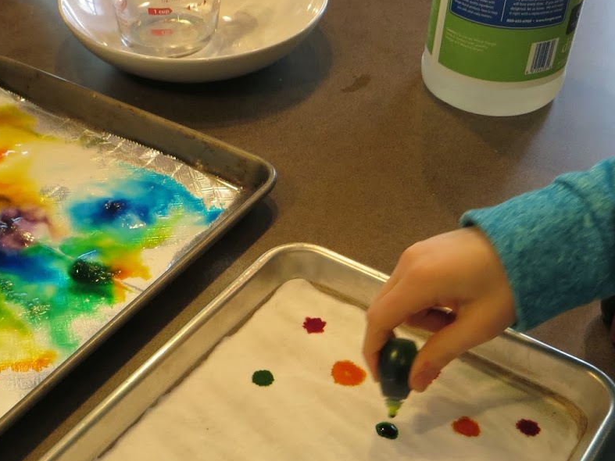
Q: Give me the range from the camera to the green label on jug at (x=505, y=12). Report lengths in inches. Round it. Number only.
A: 29
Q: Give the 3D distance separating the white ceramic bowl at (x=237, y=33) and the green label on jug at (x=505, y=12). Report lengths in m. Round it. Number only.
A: 0.23
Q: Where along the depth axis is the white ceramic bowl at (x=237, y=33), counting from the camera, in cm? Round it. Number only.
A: 90
